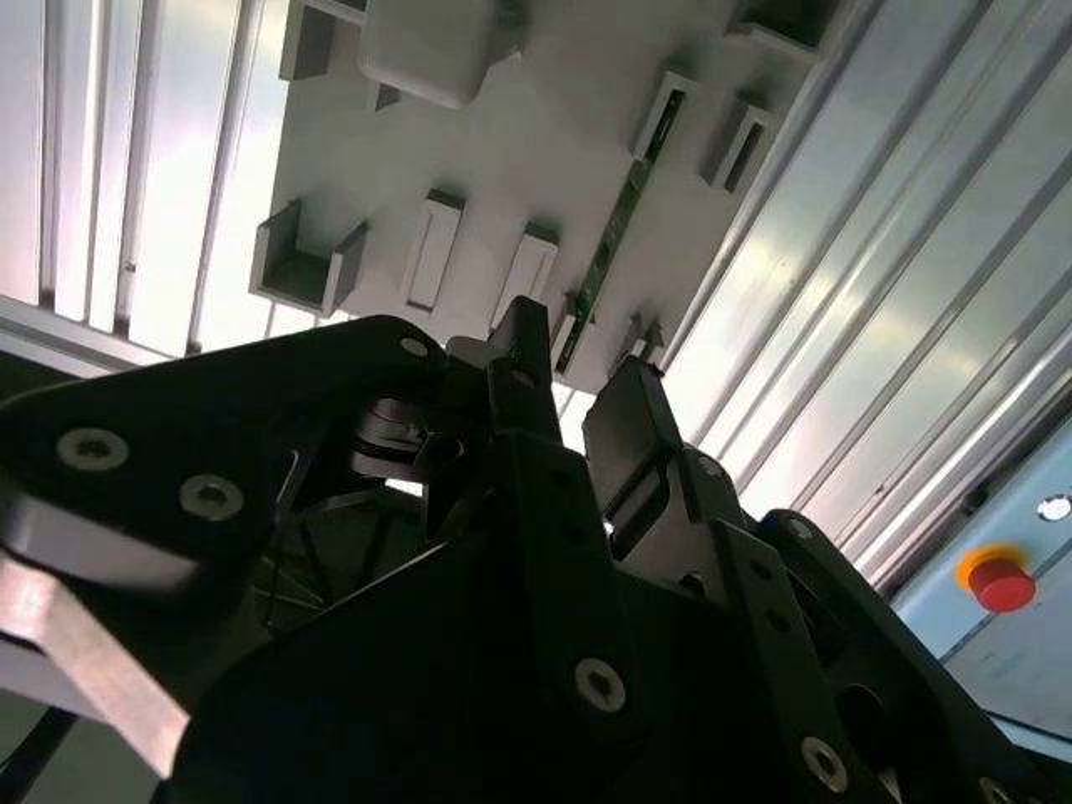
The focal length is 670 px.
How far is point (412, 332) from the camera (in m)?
0.116
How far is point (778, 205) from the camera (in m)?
0.309
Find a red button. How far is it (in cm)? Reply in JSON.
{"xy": [1002, 587], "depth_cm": 35.2}
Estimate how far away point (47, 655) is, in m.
0.073
